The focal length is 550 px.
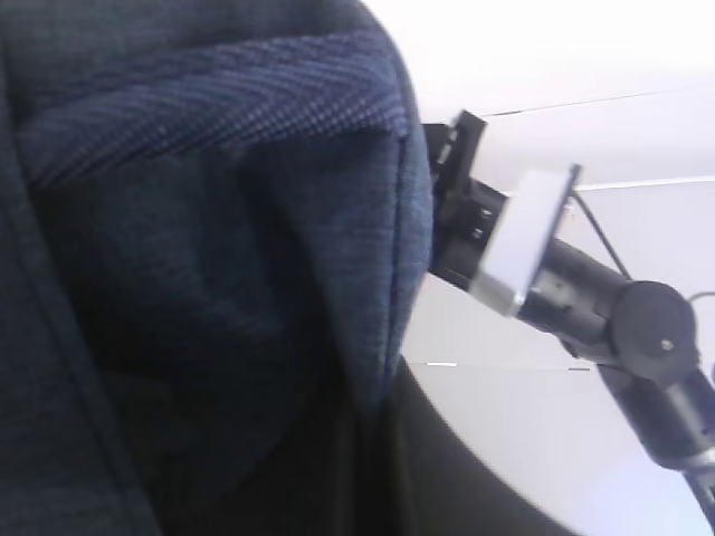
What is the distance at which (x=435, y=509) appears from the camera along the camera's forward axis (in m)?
0.066

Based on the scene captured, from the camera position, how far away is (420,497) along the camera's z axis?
0.226 ft

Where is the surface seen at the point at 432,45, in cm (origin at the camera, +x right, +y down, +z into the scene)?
(9.6, -26.2, 70.5)

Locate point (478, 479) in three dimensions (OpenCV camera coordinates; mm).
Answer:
(16, 30, 73)

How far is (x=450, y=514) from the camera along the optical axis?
6.5 cm

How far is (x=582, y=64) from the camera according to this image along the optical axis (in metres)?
0.705

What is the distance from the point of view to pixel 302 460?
0.078 metres

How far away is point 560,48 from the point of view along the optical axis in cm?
68.4

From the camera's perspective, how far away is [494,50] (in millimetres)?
700

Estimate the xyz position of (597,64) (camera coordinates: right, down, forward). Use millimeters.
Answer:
(303, -236, 702)

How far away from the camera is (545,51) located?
2.276ft

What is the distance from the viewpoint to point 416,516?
0.211 feet
